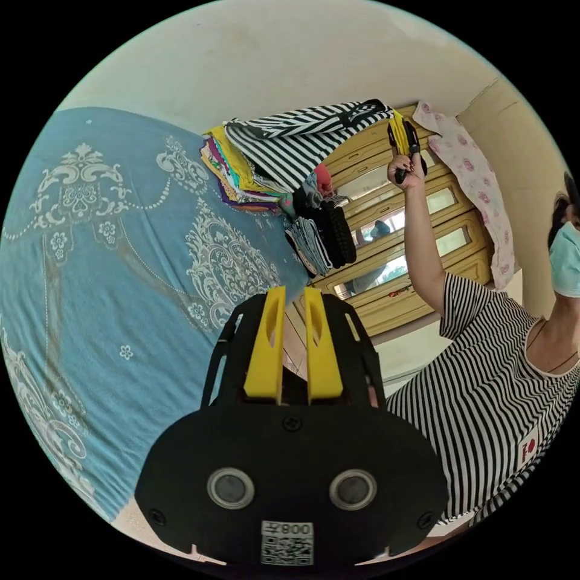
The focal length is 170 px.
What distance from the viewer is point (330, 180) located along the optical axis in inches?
39.66

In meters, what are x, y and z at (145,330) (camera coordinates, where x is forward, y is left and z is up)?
(0.243, 0.274, -0.066)

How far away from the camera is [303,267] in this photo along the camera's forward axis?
1160mm

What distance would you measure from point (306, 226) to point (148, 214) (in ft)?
3.046

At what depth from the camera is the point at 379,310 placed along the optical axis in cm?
161.3

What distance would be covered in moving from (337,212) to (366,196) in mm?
565

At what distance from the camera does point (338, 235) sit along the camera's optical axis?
1.023 metres

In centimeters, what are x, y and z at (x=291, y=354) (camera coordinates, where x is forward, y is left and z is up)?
(171.5, 0.7, -62.0)

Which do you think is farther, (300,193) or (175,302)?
(300,193)

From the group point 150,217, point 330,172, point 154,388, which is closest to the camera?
point 154,388

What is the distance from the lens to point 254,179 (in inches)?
21.84

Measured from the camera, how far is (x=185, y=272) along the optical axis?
372mm

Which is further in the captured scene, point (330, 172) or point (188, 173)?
point (330, 172)

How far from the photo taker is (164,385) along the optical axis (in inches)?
9.06

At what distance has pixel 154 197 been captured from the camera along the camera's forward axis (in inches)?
13.24

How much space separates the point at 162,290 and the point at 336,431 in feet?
1.293

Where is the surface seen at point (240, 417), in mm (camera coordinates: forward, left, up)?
(48, 18, -42)

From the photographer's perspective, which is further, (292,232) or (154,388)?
(292,232)

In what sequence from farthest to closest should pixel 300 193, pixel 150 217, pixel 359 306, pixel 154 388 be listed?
pixel 359 306, pixel 300 193, pixel 150 217, pixel 154 388

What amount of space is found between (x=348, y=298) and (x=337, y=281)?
22.1 centimetres

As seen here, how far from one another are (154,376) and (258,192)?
0.793m

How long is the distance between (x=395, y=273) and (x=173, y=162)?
1.793 m

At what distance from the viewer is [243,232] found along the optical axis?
2.241ft
